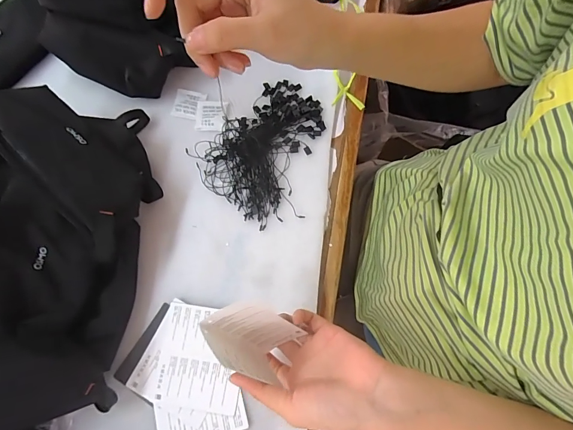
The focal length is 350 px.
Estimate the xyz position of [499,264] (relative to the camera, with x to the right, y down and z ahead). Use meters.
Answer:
(0.165, 0.038, 0.266)

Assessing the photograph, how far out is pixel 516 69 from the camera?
302 mm

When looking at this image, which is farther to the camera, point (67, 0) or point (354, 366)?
point (67, 0)

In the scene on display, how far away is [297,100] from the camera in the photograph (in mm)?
447

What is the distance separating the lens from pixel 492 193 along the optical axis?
29.4cm

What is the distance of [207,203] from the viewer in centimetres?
42.3

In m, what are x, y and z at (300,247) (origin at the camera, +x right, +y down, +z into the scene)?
(0.017, 0.037, 0.403)

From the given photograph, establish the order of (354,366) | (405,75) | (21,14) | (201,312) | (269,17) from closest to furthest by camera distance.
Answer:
(269,17), (354,366), (405,75), (201,312), (21,14)

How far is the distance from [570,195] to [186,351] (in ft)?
1.176

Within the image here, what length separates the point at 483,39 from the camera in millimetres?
314

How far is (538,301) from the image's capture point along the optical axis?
22.3 cm

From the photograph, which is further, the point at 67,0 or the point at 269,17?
the point at 67,0

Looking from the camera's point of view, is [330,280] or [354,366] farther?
[330,280]

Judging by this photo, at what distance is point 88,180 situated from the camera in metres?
0.363

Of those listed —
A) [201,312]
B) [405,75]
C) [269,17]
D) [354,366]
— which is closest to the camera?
[269,17]

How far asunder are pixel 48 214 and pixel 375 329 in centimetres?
37.0

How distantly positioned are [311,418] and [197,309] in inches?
6.98

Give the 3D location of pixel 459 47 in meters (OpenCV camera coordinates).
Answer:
(0.158, -0.153, 0.314)

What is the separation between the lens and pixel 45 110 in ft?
1.240

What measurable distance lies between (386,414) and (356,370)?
0.035 meters

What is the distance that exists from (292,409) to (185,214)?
0.250m

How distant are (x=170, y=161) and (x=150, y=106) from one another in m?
0.084

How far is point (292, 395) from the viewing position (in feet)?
0.877
